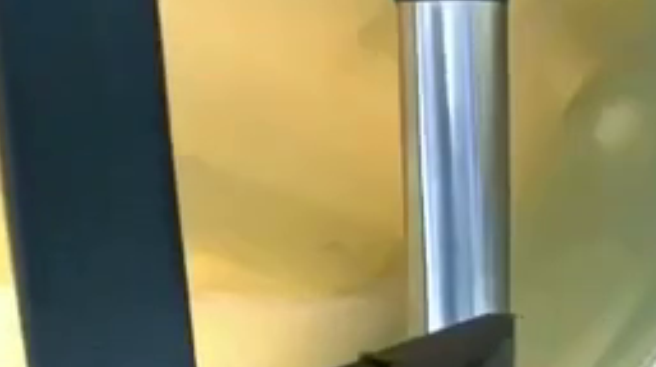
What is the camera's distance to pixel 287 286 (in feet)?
0.629

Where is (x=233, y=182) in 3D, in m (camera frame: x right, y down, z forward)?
(-0.017, 0.000, 0.170)

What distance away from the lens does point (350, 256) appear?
0.625 feet

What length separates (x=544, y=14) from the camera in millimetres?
158

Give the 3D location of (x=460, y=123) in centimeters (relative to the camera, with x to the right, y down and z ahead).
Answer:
(1.8, -0.8, 10.9)

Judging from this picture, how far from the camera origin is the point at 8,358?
186mm

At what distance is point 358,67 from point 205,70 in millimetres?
27

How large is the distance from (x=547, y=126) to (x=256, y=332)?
80mm

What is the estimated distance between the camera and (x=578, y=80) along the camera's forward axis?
0.526 feet

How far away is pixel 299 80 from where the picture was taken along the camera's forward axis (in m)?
0.159

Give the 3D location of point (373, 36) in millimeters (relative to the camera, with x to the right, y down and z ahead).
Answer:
(9, -27, 156)

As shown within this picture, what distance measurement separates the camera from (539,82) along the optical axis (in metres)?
0.165

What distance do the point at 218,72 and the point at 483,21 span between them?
6.1 cm

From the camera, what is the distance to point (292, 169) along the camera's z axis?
171 millimetres

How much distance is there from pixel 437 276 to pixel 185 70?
6.2 cm

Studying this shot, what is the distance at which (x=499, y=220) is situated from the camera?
0.375ft
